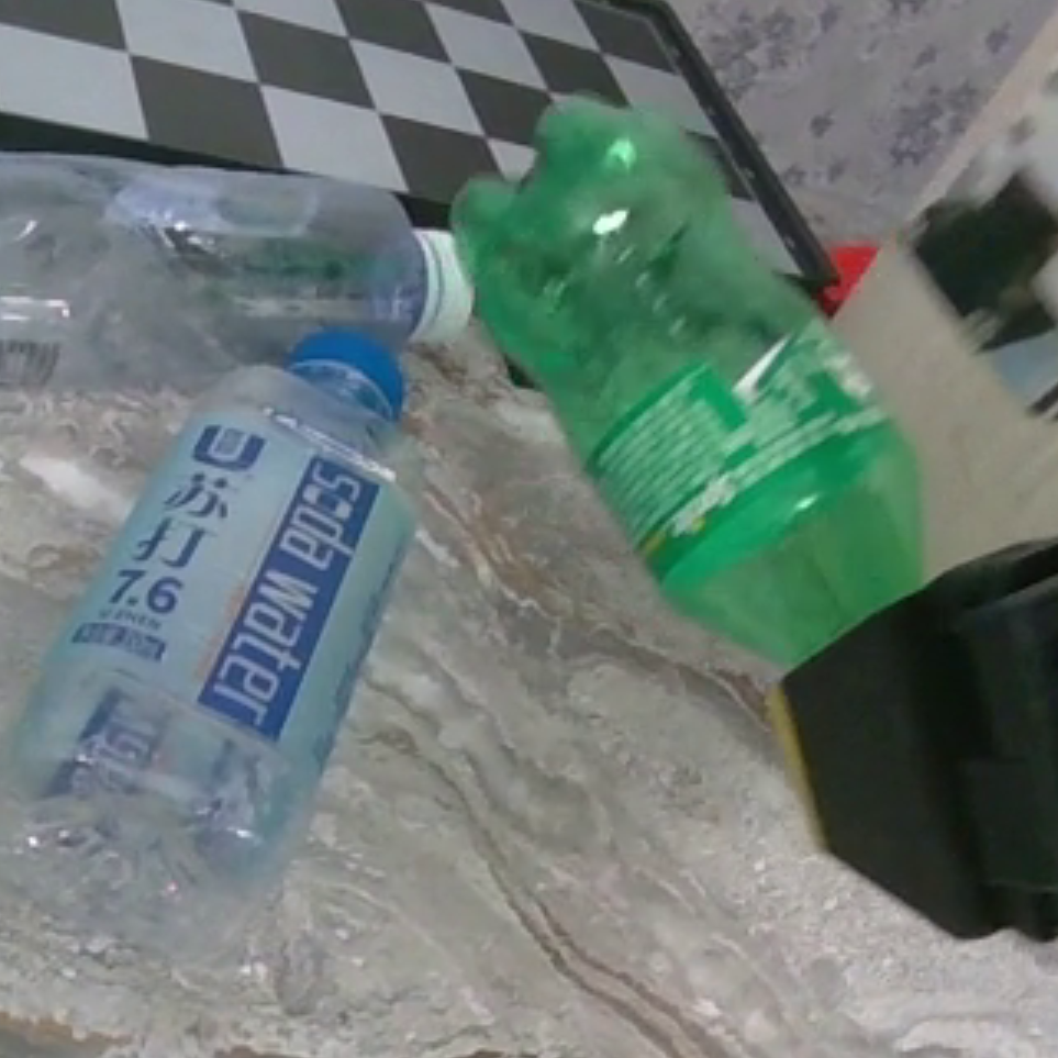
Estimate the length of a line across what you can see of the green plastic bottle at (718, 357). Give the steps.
Physical size ≈ 5.7 cm
Edges: (574, 455), (806, 298)
Apparent size = √((806 − 574)² + (455 − 298)²) = 280 px
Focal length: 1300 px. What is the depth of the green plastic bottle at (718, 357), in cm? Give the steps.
Depth = focal length × physical size / apparent size = 1300 × 5.7 / 280 = 26.5 cm
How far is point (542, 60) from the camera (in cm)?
47.4
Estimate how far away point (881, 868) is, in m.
0.231
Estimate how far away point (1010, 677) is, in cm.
18.1
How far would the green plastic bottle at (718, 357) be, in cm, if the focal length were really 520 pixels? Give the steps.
Depth = focal length × physical size / apparent size = 520 × 5.7 / 280 = 10.6 cm
